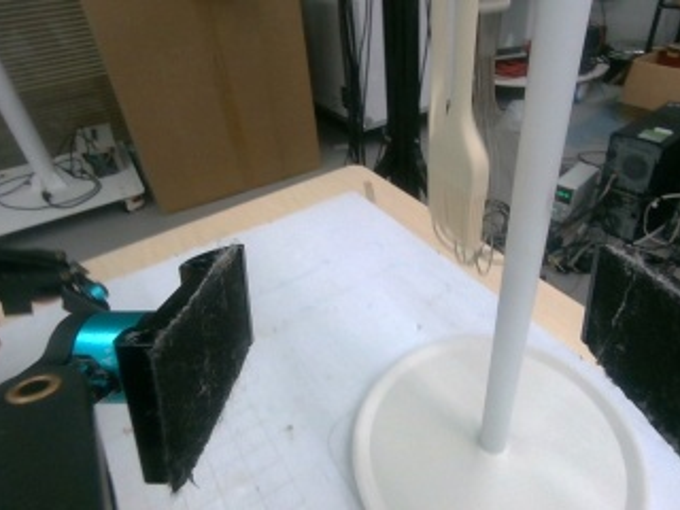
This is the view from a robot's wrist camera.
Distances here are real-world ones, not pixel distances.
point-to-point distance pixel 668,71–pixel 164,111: 2.16 metres
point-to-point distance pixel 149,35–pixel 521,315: 1.71 metres
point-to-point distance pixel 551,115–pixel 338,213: 0.46 metres
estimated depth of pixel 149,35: 1.58 metres
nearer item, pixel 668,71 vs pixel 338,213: Pixel 338,213
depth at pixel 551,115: 0.18 metres
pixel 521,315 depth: 0.24 metres
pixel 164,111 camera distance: 1.74 metres
